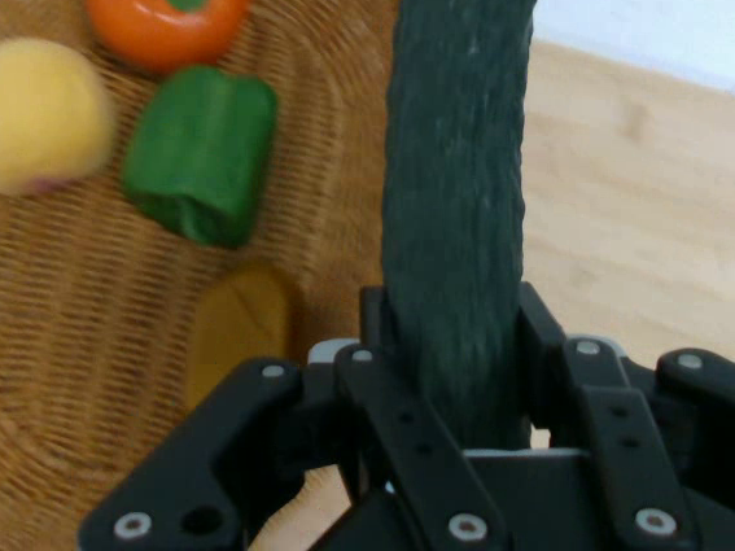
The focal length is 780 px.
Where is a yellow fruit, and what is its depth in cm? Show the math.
Pixel: (27, 110)
Opposite edges: (2, 43), (54, 187)
Size in the image = sqrt((54 - 2)**2 + (187 - 43)**2) = 153 px
Actual size ~ 7.2 cm
Distance = focal length * actual size / size in the image = 780 * 7.2 / 153 = 36.7 cm
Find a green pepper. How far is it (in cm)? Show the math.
Pixel: (200, 145)
Opposite edges: (179, 234), (219, 71)
Size in the image = sqrt((219 - 179)**2 + (234 - 71)**2) = 168 px
Actual size ~ 8.3 cm
Distance = focal length * actual size / size in the image = 780 * 8.3 / 168 = 38.5 cm
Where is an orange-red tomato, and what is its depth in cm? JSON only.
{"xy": [160, 38], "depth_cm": 39.6}
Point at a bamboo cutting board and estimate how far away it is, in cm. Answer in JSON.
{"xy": [629, 149], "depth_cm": 43.4}
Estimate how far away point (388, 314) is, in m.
0.174
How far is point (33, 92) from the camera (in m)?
0.366
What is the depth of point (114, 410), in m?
0.398
